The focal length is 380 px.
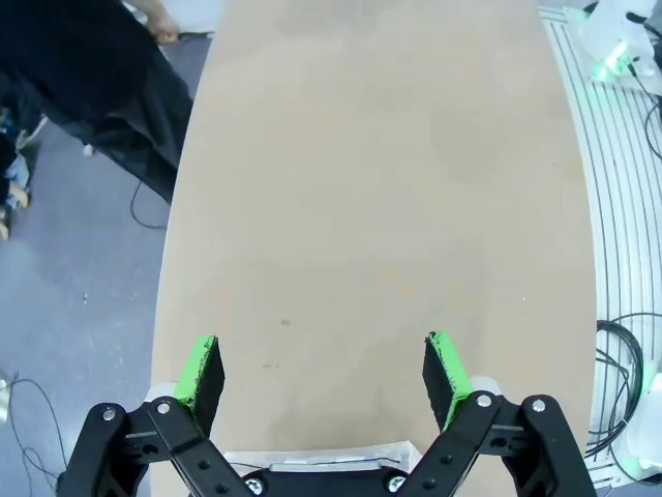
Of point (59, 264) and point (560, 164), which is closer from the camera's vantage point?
point (560, 164)

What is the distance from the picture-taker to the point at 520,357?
40.7cm

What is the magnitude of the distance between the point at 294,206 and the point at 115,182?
1610 mm

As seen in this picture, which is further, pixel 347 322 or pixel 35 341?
pixel 35 341

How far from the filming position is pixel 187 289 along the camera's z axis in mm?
486

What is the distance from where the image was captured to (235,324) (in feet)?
1.53

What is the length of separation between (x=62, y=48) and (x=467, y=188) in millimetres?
771

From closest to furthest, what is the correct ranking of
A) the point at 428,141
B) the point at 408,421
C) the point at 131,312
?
the point at 408,421 < the point at 428,141 < the point at 131,312

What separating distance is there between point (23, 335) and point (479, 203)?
2.29 meters

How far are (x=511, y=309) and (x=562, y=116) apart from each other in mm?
305

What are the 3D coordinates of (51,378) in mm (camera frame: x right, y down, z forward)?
(-1448, 648, 1481)

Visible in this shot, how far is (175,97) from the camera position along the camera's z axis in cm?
87.3

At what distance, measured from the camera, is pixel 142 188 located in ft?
5.35

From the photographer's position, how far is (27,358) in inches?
60.37

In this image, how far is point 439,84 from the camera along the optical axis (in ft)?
1.64

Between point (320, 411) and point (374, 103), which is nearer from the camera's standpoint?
point (320, 411)

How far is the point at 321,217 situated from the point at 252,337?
0.18 meters

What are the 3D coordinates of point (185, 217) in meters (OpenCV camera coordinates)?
(-0.208, -0.051, 0.510)

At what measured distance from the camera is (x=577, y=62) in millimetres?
627

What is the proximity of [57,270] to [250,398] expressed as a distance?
179.5 centimetres

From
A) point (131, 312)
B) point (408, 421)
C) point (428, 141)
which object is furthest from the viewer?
point (131, 312)

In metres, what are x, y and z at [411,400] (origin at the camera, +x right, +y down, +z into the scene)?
(0.096, 0.175, 0.417)

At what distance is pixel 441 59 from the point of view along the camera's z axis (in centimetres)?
50.8
